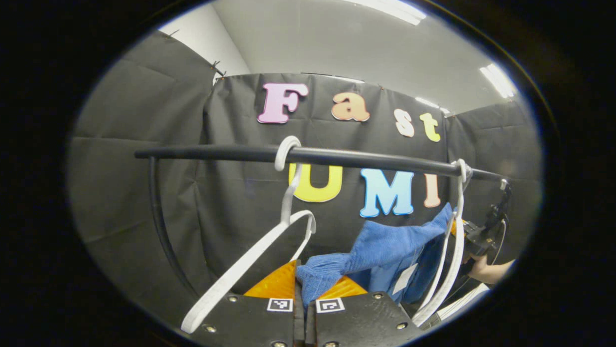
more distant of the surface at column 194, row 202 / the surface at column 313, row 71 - The surface at column 313, row 71
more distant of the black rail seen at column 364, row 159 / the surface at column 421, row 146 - The surface at column 421, row 146
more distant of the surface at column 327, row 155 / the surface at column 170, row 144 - The surface at column 170, row 144
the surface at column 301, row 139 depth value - 866 millimetres
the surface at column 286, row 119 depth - 860 millimetres
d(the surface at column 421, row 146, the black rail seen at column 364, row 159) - 1108 millimetres
